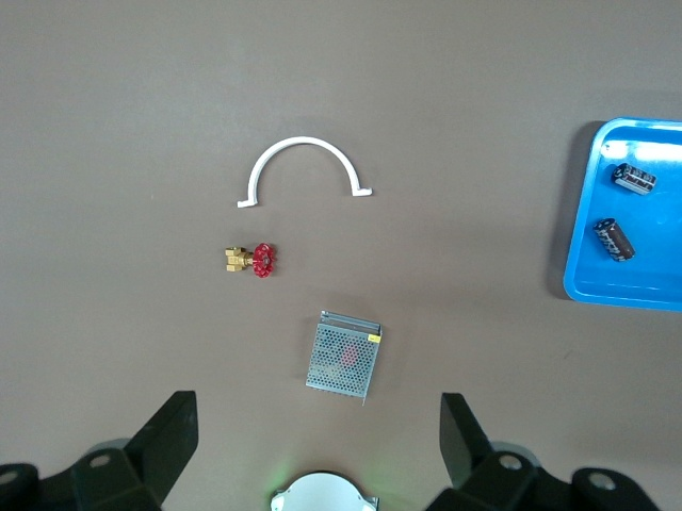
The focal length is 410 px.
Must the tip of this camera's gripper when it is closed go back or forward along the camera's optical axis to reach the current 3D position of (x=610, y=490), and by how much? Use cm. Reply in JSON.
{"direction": "back", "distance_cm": 7.2}

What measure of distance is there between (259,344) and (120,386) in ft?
0.876

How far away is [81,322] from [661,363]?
957 millimetres

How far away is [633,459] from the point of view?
0.694 meters

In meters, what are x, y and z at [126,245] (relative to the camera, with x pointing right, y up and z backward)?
(-0.352, 0.024, -0.662)

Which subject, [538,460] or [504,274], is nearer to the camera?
[504,274]

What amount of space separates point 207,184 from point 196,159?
0.041m

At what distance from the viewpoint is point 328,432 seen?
71.8 centimetres

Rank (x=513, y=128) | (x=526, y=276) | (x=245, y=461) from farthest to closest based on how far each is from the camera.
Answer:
(x=245, y=461), (x=526, y=276), (x=513, y=128)

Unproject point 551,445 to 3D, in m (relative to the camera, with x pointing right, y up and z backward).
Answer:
(0.353, -0.316, -0.698)

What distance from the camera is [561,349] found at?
660 millimetres

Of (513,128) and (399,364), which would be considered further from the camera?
(399,364)

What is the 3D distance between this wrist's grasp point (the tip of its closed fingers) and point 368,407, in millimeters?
572

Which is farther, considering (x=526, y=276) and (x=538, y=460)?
(x=538, y=460)

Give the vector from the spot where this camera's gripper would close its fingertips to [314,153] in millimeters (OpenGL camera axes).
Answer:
(-33, 220, -449)

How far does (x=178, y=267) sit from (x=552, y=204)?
58.8 centimetres

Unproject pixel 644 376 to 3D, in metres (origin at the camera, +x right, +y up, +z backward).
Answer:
(0.485, -0.188, -0.662)

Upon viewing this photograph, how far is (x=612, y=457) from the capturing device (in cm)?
69.6

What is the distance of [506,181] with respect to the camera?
1.994 feet

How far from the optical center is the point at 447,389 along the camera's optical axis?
0.686 m

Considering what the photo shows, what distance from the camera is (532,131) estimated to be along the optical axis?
59.0cm

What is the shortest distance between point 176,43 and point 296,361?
51.9 cm

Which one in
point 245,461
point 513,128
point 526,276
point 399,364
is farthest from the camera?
point 245,461

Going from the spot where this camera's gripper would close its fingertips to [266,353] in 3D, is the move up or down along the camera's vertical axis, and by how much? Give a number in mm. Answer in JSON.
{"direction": "down", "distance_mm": 95}

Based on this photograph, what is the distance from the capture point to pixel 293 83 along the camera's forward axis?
593mm

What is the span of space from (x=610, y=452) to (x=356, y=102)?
0.711 metres

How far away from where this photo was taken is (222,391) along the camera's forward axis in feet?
2.335
